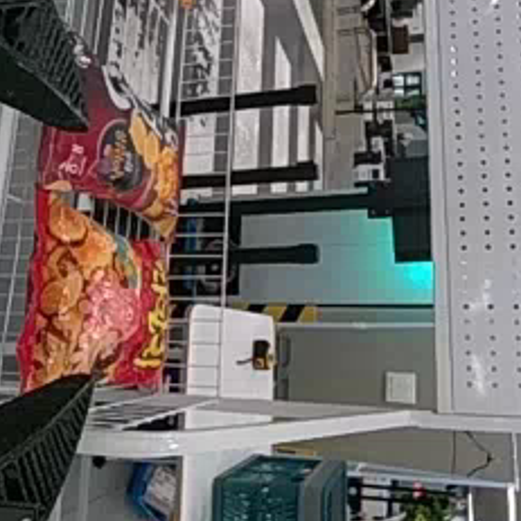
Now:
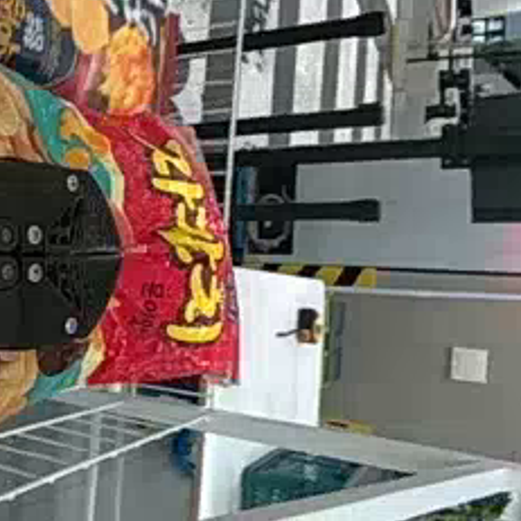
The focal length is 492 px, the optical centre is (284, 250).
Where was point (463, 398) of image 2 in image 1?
hidden
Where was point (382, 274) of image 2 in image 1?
[322, 310]
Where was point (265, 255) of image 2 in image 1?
[214, 297]
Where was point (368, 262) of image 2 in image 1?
[309, 300]
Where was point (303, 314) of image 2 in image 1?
[257, 345]
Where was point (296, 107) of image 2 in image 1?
[236, 160]
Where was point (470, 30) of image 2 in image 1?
[391, 84]
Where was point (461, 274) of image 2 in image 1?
[390, 307]
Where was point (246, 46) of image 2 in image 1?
[191, 109]
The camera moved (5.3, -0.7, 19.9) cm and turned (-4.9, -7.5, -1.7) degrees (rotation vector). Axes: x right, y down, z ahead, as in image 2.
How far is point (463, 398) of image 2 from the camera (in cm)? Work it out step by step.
Match in image 1: hidden, so can't triangulate
Depth by eye ≈ 182.2 cm
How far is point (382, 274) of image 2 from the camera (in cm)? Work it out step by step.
Match in image 1: (322, 310)
Lens distortion: small
Without the rotation = (322, 310) rotated by (4.9, 7.5, 1.7) degrees = (386, 270)
Parallax in x = 386 - 382 = 4 px, too small to triangulate
Depth by eye ≈ 206.5 cm
